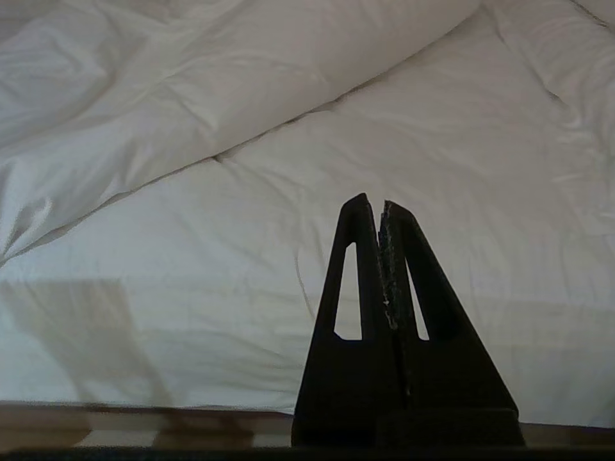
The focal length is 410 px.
- Tell me how far into the scene the spot at (x=321, y=119) sits, measured from the camera. Give it in metres. No need to be exact.
- Somewhere near 0.60 metres.
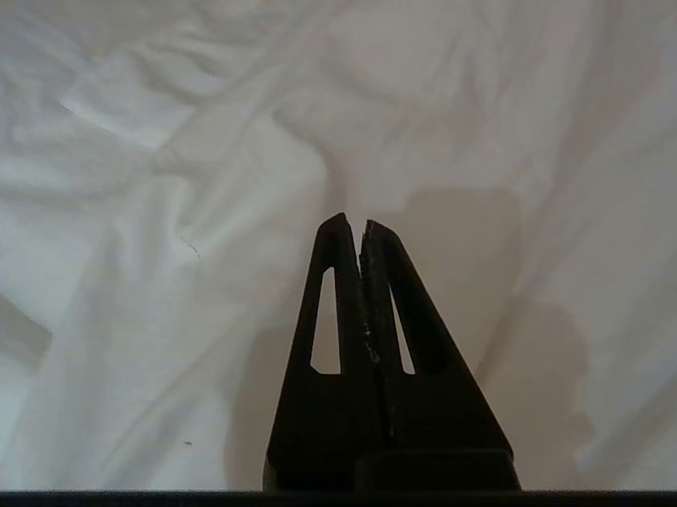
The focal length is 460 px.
- Tell me how far into the scene the spot at (x=43, y=20) sits, measured from the camera. Give it in metres. No need to be exact.
- Somewhere near 0.33 metres.
